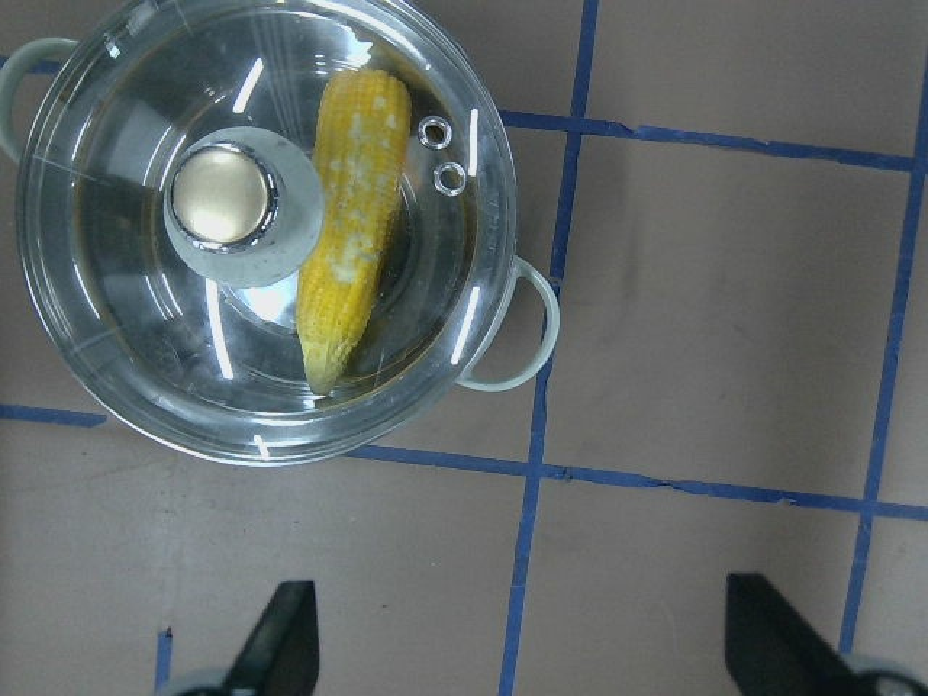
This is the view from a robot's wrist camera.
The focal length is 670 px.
required lateral move for the corn: Left.
fingertip-to-lid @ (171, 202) distance: 0.207 m.
remaining stroke from the gripper tips to the corn: 0.219 m.
the corn vert. offset from the gripper axis, wrist cam: 0.151 m up.
